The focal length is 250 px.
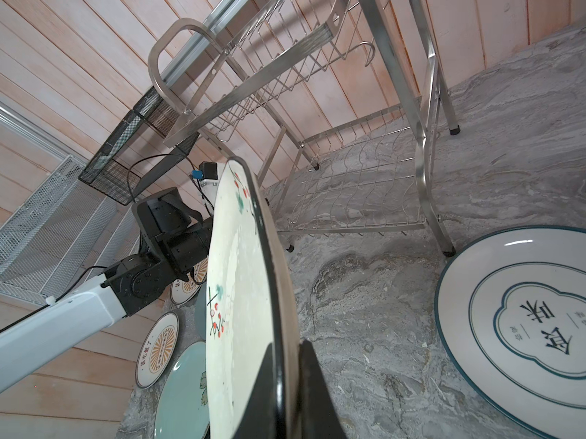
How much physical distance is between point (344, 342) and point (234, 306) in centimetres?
25.5

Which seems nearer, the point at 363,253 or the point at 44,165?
the point at 363,253

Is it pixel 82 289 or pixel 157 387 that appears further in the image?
pixel 157 387

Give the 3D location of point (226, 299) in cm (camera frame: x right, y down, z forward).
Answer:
(-5.8, 6.5, 21.2)

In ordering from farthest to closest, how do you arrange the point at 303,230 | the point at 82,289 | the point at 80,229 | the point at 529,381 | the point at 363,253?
the point at 80,229 > the point at 303,230 > the point at 363,253 > the point at 82,289 > the point at 529,381

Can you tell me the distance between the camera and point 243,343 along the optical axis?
0.173 m

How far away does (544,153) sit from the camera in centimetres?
35.2

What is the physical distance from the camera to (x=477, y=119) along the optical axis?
443mm

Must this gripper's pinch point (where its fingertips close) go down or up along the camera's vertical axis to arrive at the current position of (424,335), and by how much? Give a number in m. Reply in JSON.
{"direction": "down", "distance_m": 0.094}

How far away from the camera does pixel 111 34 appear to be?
1.720ft

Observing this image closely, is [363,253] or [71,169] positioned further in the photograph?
[71,169]

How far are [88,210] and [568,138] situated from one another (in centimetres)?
101.7

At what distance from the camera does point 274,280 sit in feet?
0.262

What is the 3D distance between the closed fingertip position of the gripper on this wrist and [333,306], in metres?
0.353

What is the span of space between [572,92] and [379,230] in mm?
332

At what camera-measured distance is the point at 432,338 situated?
0.322 metres

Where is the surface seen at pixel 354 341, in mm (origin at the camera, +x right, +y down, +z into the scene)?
(92, 173, 378)

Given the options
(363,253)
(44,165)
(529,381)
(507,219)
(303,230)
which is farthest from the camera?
(44,165)

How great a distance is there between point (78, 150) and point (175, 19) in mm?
541

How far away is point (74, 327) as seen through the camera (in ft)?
0.982

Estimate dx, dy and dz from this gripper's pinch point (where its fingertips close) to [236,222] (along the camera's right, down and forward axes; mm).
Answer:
(-40, -47, 90)

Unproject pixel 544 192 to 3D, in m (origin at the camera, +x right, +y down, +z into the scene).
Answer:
(0.328, -0.034, 0.329)

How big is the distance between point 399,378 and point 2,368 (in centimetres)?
45.9

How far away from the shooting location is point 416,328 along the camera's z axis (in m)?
0.338

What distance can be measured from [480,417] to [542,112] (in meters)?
0.408

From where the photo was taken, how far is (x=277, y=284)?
0.259 ft

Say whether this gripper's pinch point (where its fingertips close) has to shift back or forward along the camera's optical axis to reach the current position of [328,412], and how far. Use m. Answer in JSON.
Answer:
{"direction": "back", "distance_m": 0.032}
